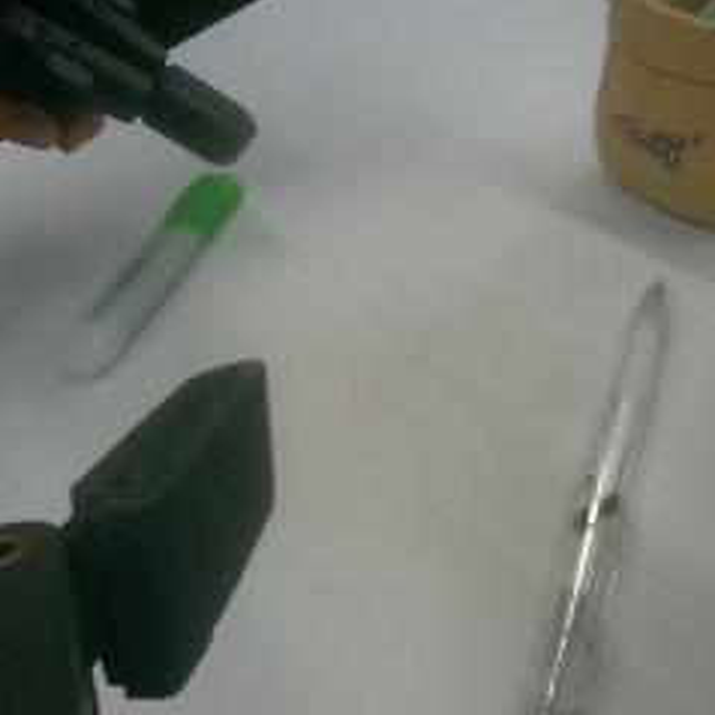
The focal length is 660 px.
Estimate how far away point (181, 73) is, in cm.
26.3
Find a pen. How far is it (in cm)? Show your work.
Pixel: (112, 319)
Opposite edges: (129, 258), (169, 290)
Size in pixels = √((169 − 129)² + (290 − 258)²) = 51 px
Actual size ≈ 2.2 cm
Depth = focal length × actual size / size in pixels = 660 × 2.2 / 51 = 28.5 cm
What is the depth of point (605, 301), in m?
0.23
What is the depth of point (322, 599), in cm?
18.1
